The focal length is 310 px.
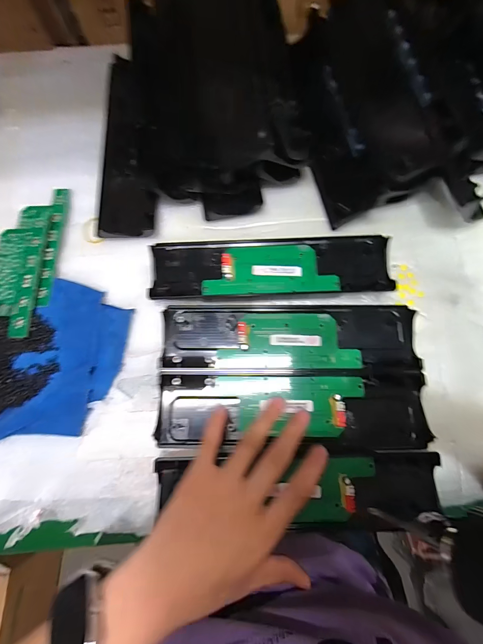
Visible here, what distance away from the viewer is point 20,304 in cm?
31.3

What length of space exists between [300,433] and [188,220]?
0.25 m

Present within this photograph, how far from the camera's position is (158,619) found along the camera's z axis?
0.20m

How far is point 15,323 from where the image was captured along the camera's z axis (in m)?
0.31

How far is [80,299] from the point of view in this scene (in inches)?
12.81

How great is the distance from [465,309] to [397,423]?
13.9 cm

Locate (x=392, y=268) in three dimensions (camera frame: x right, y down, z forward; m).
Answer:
(0.159, -0.056, 0.328)

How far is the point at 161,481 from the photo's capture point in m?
0.28

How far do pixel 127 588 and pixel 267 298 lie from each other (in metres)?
0.26

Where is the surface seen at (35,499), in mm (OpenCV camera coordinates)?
(-187, 161, 282)

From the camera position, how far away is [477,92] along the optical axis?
355 mm

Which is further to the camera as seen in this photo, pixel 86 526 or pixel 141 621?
pixel 86 526

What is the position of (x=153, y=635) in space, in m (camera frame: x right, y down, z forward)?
(-0.056, 0.200, 0.198)

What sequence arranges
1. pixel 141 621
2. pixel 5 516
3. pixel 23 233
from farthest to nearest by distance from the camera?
pixel 23 233, pixel 5 516, pixel 141 621

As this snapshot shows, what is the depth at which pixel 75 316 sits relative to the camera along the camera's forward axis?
12.63 inches

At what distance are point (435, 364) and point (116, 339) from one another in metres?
0.32

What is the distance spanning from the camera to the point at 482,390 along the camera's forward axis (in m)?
0.30

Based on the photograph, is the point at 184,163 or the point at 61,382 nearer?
the point at 61,382

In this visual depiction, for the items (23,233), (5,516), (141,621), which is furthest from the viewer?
(23,233)

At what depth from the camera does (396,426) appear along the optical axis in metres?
0.29

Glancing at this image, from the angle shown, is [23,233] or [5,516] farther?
[23,233]

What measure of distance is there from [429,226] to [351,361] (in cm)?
17.9

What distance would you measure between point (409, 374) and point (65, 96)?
52.2cm
